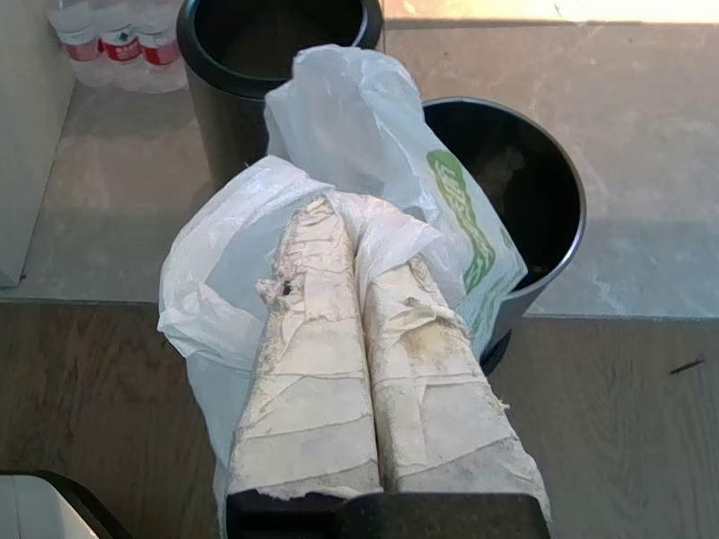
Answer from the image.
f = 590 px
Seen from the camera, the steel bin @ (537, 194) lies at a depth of 579 mm.
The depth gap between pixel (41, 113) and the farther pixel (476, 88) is 153 mm.
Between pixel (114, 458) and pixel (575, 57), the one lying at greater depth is pixel (575, 57).
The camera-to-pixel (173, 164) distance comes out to 868 mm.
